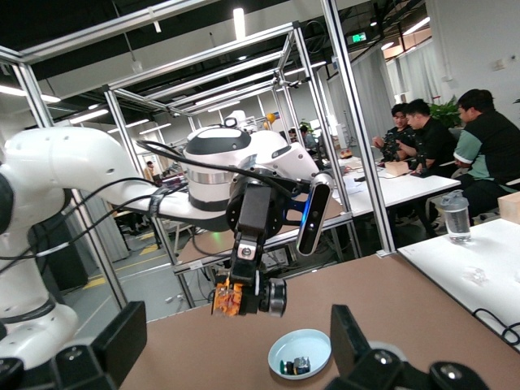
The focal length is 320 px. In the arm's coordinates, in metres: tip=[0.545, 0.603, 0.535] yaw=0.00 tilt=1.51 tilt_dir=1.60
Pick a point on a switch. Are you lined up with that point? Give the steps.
Switch: at (244, 296)
Going straight down, the gripper lands: below the image
Offset right in the image ≈ -0.049 m
Offset up in the image ≈ 0.249 m
Image right, in the arm's axes = (cos(yaw), sin(yaw)) = (cos(0.00), sin(0.00)) = (1.000, 0.000)
Image up, in the arm's axes = (-sin(yaw), cos(yaw)) = (0.000, 1.000)
Move = offset right × image right + offset up × image up = -0.049 × (1.000, 0.000) + 0.249 × (0.000, 1.000) = (-0.049, 0.249) m
Goal = tip + move = (0.545, 0.603) + (-0.049, 0.249) = (0.496, 0.852) m
Length of the move = √((-0.049)² + 0.249²) = 0.254 m
Lined up (within 0.02 m)? 0.254 ≥ 0.02, so no
